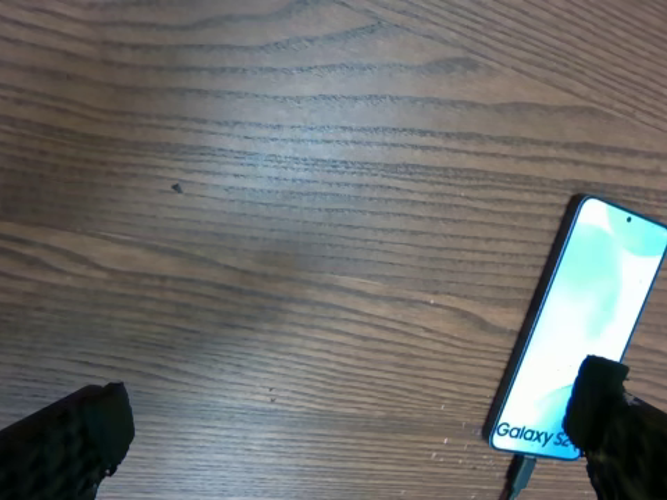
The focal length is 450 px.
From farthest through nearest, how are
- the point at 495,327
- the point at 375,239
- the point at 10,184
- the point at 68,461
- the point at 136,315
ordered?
the point at 495,327 > the point at 375,239 > the point at 136,315 > the point at 10,184 > the point at 68,461

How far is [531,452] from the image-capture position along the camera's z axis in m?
0.271

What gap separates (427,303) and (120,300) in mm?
148

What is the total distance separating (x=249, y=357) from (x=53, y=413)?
0.461 ft

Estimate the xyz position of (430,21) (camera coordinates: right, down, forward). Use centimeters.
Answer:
(4.5, -10.6, 20.9)

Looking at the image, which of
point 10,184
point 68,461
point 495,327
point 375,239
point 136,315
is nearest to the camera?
point 68,461

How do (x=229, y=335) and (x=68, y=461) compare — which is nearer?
(x=68, y=461)

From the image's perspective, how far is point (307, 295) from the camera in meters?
0.218

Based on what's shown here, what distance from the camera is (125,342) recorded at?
198 mm

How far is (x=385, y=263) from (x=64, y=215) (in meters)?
0.143

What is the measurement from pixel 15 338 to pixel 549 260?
26.6cm

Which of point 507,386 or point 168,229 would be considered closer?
point 168,229

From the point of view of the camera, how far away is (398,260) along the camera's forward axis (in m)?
0.228

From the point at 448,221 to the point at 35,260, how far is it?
188mm

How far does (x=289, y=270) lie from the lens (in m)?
0.213

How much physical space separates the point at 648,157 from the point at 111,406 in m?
0.300

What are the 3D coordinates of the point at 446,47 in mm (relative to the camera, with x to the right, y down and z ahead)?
(54, -96, 213)

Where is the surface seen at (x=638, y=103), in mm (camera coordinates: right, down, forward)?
(173, -83, 253)

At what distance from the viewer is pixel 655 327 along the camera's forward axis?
11.53 inches

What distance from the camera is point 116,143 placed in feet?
0.595

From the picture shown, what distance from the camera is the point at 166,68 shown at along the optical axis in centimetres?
18.1

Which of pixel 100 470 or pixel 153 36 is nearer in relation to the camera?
pixel 100 470

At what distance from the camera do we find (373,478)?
25.1 cm
